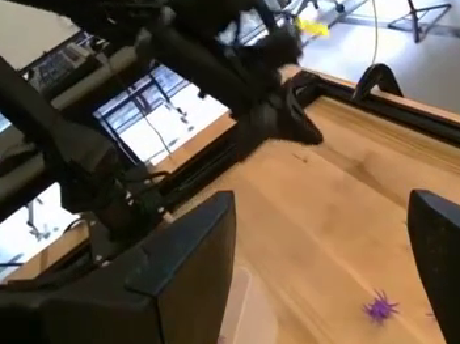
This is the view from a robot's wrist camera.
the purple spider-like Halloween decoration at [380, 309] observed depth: 36.5 cm.
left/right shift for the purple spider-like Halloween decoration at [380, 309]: 6.8 cm right.
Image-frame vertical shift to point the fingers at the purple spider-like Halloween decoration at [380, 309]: Down.
